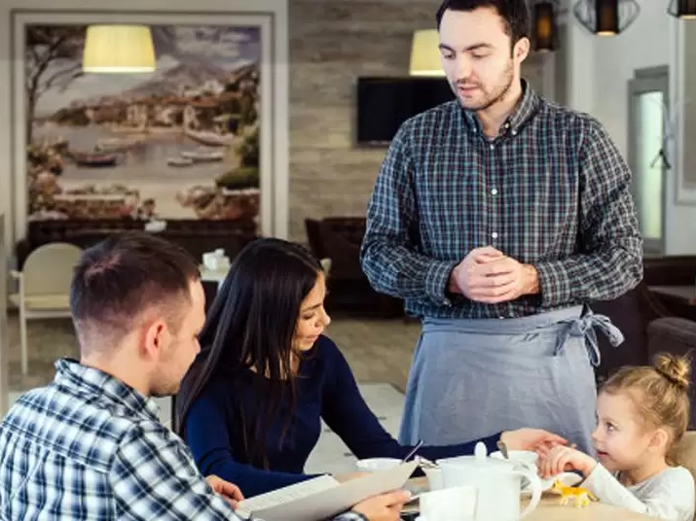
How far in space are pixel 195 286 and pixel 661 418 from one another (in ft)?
4.05

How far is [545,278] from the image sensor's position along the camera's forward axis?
321 cm

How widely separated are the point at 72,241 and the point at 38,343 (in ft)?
5.96

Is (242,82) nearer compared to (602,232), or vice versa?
(602,232)

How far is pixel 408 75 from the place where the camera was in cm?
1598

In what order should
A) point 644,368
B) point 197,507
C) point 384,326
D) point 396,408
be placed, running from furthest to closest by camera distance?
point 384,326 > point 396,408 > point 644,368 > point 197,507

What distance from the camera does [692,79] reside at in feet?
41.2

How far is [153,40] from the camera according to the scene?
15.6 meters

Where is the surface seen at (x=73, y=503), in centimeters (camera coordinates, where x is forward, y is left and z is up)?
(211, 36, -32)

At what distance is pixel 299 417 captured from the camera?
326 centimetres

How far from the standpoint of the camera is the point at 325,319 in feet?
10.3

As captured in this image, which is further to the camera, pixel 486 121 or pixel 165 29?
pixel 165 29

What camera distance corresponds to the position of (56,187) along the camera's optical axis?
15.6 m

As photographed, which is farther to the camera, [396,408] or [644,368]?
[396,408]

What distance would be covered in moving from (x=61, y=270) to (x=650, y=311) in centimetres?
498

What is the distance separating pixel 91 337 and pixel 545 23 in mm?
10750

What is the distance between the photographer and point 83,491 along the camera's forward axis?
2.11m

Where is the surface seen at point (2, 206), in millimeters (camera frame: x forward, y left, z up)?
(15527, 3364, 526)

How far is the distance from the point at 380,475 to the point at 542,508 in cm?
40

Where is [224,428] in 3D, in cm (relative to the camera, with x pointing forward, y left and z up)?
(308, 24, -33)

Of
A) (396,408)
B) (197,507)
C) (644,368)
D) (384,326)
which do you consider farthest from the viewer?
(384,326)

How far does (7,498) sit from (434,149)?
4.70 ft

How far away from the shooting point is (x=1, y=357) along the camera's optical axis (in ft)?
24.6
